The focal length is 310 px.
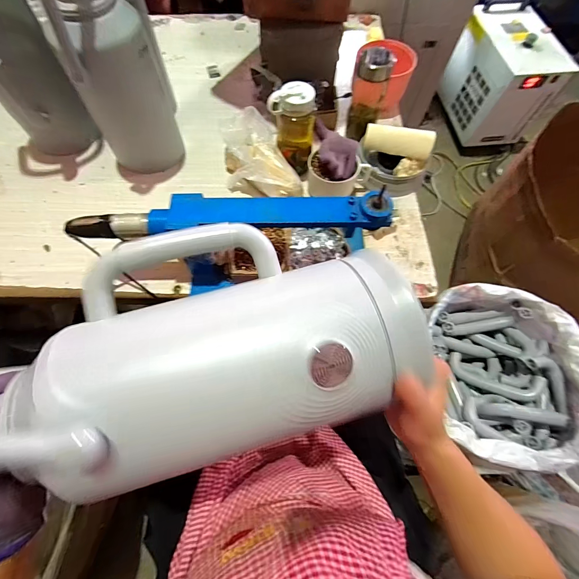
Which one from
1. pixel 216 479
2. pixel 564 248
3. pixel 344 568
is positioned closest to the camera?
pixel 344 568

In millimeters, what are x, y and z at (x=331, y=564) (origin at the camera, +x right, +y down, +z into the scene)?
(30, 199, 244)

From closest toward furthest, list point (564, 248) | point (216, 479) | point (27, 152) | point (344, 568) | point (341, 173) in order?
point (344, 568)
point (216, 479)
point (341, 173)
point (27, 152)
point (564, 248)

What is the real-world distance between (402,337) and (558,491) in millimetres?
1001

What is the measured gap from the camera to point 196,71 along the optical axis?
0.86 m

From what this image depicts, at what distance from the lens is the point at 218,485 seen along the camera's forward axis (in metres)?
0.50

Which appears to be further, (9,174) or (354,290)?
(9,174)

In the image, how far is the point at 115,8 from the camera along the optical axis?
46.2cm

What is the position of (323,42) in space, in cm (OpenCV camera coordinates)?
(7.7, -57.4, 69.5)

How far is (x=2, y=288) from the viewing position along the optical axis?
2.002ft

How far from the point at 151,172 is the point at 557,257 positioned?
1.08 metres

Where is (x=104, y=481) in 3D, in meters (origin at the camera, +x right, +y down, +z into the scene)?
(-0.139, 0.142, 0.240)

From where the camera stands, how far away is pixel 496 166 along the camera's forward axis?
1677 mm

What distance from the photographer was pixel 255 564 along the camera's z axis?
0.28 m

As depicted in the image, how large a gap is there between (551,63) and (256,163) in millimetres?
1507

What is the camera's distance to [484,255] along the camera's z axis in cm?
106.0

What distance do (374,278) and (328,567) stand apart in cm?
22.4

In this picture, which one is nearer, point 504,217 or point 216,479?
point 216,479

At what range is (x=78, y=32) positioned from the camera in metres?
0.45

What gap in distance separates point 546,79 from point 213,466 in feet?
6.21

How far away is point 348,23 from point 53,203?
3.302 ft

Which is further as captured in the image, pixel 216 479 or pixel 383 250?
pixel 383 250

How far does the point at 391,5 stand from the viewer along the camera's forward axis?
101.7 centimetres
